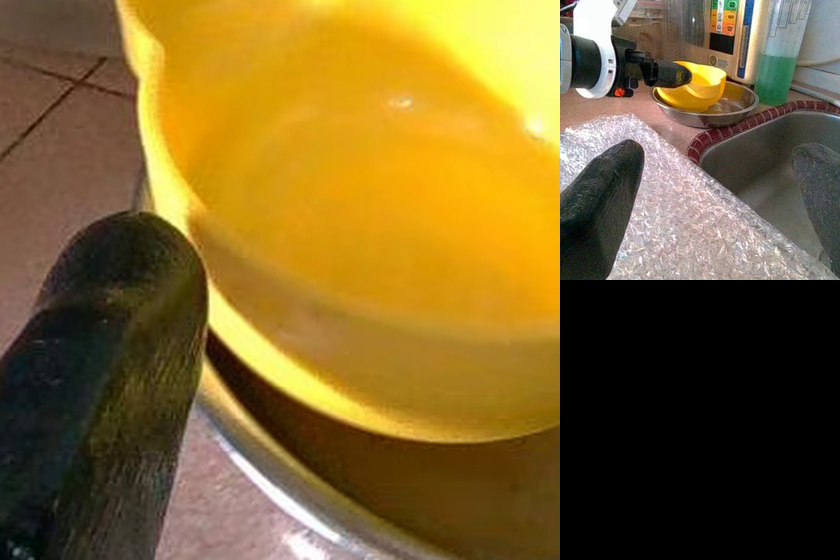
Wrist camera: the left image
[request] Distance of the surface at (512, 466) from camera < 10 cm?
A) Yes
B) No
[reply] B)
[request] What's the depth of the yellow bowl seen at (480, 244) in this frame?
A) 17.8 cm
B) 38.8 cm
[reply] A)
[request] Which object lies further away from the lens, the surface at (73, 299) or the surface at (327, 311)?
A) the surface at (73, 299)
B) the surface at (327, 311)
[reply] B)
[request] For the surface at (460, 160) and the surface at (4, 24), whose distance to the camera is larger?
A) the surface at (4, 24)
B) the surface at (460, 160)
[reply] A)
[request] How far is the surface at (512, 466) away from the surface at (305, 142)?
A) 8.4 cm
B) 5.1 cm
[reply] A)
